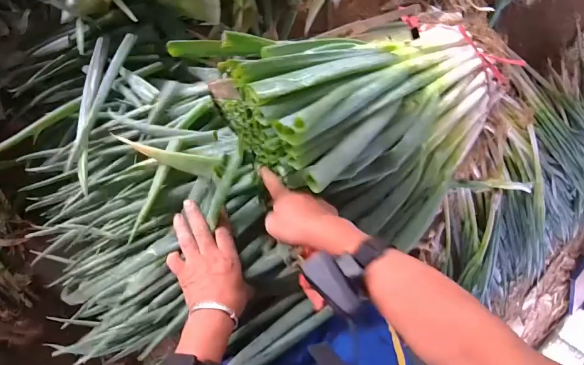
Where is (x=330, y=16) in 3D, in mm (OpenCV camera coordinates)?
(115, -450, 981)

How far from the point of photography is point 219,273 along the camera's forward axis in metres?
0.46

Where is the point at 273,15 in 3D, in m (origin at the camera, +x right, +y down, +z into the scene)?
(-0.037, -0.420, 0.911)

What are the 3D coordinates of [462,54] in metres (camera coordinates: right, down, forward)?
(0.350, -0.253, 0.693)

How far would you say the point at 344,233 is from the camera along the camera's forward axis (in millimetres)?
422

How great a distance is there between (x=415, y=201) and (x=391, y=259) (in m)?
0.26

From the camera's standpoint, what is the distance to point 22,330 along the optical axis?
28.46 inches

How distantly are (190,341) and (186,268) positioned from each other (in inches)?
4.13

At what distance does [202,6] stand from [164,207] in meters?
0.49

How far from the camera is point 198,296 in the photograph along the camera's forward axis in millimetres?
453

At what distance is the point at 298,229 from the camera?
45.2 cm

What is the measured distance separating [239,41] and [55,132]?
1.696ft

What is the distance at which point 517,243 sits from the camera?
142.3cm

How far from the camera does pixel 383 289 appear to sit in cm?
35.7

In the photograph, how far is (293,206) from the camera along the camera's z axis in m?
0.48

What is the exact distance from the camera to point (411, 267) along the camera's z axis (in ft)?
1.16
